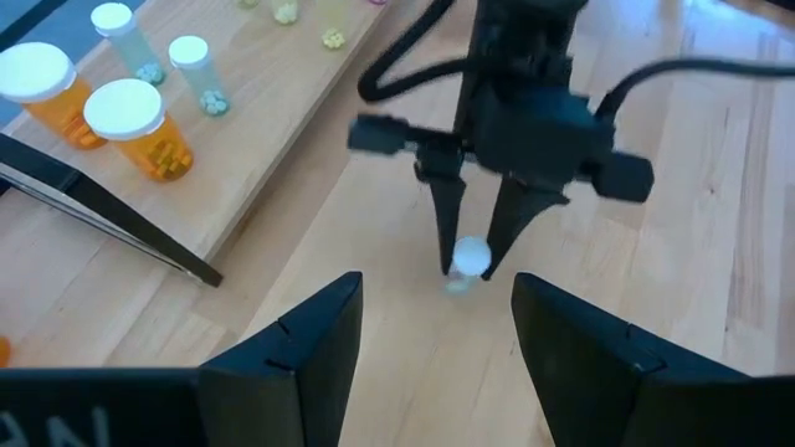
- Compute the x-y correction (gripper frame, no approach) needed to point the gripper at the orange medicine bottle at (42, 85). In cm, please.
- 24.1 cm to the left, then 5.4 cm up
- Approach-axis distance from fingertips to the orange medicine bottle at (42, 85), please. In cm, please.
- Approximately 17.4 cm
